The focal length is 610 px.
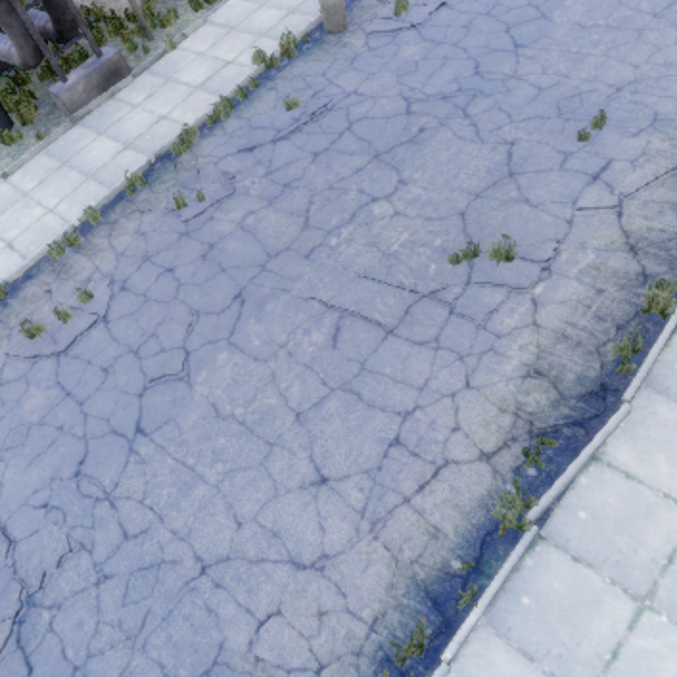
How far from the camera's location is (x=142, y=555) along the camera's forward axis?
22.5 ft

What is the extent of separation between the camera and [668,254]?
7.67 m

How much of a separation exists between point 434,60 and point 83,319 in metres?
7.65

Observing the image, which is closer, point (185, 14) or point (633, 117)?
point (633, 117)

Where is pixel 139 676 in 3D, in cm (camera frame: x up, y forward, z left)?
(-338, 614, 203)

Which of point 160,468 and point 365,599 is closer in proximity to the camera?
point 365,599

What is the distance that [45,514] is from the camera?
7.44 meters

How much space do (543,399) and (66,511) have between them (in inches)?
228

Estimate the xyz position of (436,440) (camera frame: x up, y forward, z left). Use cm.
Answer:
(-111, 692, -105)

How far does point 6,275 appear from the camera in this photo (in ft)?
34.1

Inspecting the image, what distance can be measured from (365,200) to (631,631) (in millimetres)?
6408

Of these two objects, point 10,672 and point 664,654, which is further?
point 10,672

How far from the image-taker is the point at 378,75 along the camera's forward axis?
37.0 ft

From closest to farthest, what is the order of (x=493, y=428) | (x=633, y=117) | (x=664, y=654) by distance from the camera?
(x=664, y=654), (x=493, y=428), (x=633, y=117)

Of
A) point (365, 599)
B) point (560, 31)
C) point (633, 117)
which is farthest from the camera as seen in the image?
point (560, 31)

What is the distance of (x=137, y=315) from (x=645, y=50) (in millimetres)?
8972

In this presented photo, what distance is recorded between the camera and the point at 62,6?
1252 cm

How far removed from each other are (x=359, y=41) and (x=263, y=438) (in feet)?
28.4

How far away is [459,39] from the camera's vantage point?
447 inches

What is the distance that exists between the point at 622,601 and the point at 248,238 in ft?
22.1

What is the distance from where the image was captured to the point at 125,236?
33.6 ft

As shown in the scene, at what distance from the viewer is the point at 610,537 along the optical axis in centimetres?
600

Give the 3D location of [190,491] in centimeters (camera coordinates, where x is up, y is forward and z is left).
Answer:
(-180, 720, 177)
